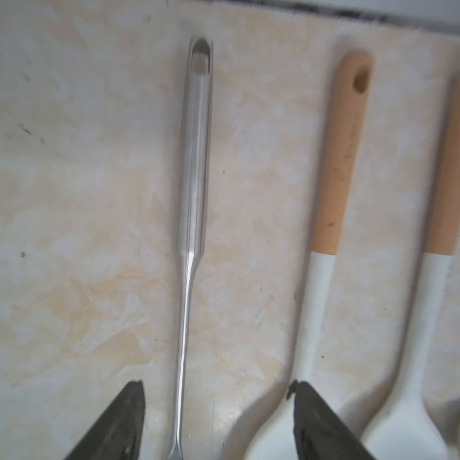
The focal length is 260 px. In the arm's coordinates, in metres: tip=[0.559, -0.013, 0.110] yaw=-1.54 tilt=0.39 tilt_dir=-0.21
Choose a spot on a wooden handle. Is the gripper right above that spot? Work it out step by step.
Wooden handle: pixel (356, 64)
Going straight down, the gripper lands at: (198, 305)
Error right in the picture ~ 0.102 m
Error up in the picture ~ 0.150 m
Picture right, in the arm's axes = (cos(yaw), sin(yaw)) = (cos(-1.54), sin(-1.54)) = (0.031, -1.000)
Picture up, in the arm's axes = (-sin(yaw), cos(yaw)) = (1.000, 0.031)
Move = error right * picture right + error up * picture up = 0.102 * (0.031, -1.000) + 0.150 * (1.000, 0.031) = (0.153, -0.097) m
Target = tip + move = (0.559, -0.013) + (0.153, -0.097) = (0.712, -0.110) m
Distance to move = sqrt(0.153**2 + (-0.097)**2) = 0.181 m
Lined up (within 0.02 m)? 0.181 >= 0.02, so no
